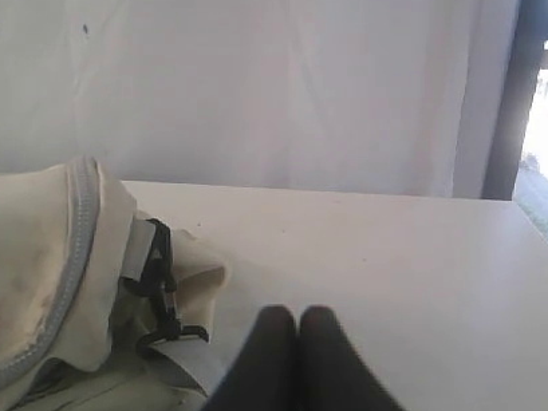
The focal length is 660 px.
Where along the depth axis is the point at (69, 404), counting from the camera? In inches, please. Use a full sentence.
The range from the camera to the point at (69, 404) is 15.1 inches.

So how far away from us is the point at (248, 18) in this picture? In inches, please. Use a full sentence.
The camera is separated from the point at (248, 18) by 28.5 inches.

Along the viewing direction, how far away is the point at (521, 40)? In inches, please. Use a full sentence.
The distance between the lens and the point at (521, 40) is 31.4 inches.

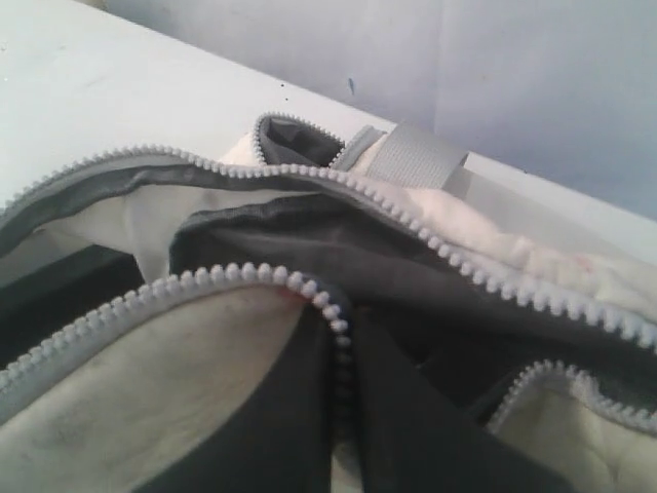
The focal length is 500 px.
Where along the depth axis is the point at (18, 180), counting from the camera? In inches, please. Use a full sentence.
The range from the camera to the point at (18, 180) is 14.0 inches.

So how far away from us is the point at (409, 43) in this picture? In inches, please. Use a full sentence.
The camera is separated from the point at (409, 43) by 13.2 inches.

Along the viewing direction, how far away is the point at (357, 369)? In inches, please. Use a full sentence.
The distance between the lens and the point at (357, 369) is 3.5 inches.

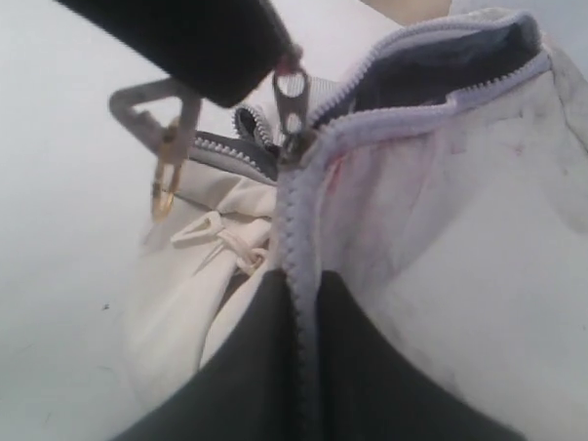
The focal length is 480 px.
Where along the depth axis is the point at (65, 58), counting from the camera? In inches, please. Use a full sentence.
The range from the camera to the point at (65, 58) is 13.8 inches.

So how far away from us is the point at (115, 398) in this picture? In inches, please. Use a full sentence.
The camera is separated from the point at (115, 398) by 8.1 inches.

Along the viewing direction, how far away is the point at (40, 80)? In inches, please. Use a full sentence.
The distance between the lens and the point at (40, 80) is 12.9 inches.

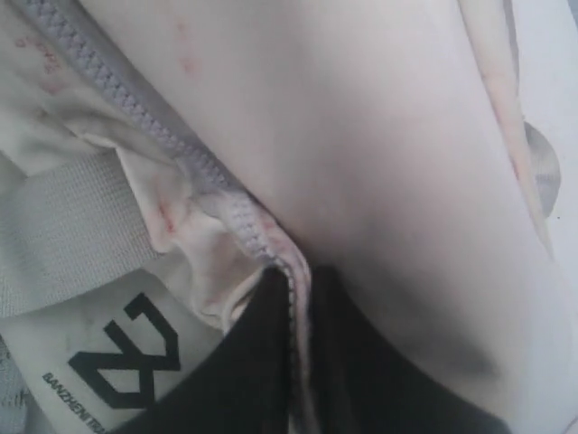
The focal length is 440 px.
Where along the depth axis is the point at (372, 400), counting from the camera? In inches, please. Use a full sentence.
The range from the camera to the point at (372, 400) is 2.5 inches.

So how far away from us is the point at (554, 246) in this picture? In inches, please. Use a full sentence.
The camera is separated from the point at (554, 246) by 13.2 inches.

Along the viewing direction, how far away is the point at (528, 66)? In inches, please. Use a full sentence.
The distance between the lens and the point at (528, 66) is 12.9 inches.

